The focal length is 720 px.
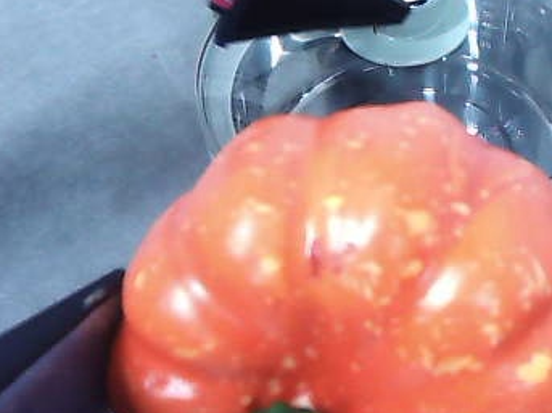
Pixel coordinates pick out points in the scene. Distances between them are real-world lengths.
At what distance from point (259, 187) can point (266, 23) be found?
257 mm

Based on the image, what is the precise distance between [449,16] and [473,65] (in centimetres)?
14.2

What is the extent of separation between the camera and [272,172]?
99 millimetres

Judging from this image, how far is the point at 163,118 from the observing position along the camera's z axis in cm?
58.8

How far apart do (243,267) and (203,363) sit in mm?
13

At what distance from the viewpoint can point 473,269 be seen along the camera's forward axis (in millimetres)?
89

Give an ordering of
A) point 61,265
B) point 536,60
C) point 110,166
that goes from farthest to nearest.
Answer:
point 110,166
point 61,265
point 536,60

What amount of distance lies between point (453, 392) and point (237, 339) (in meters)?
0.028

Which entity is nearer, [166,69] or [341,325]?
[341,325]

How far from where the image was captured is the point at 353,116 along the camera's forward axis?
106 mm

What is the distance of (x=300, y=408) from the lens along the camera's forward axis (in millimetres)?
93

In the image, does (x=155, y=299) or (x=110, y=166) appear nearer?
(x=155, y=299)

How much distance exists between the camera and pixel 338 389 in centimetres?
9.3

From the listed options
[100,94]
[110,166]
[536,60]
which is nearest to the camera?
[536,60]

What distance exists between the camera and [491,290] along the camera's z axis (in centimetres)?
8.8

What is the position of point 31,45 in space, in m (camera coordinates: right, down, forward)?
(-0.214, -0.143, 0.663)

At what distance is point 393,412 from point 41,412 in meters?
0.042

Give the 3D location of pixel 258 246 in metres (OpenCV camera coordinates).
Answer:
(-0.002, 0.005, 0.093)

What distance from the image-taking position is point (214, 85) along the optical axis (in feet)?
1.358

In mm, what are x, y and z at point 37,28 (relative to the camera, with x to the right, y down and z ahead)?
(-214, -163, 677)

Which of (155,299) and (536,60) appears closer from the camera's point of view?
(155,299)

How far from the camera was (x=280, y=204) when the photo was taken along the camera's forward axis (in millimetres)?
95
